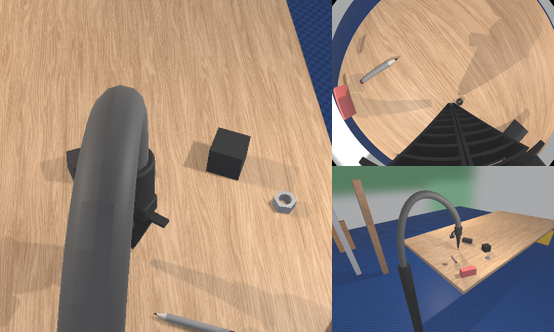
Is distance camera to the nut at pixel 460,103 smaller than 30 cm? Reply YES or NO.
YES

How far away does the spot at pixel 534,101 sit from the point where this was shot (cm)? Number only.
12.2

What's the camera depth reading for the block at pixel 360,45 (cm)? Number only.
10.9

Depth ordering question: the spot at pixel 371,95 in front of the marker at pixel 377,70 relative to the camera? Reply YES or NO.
NO

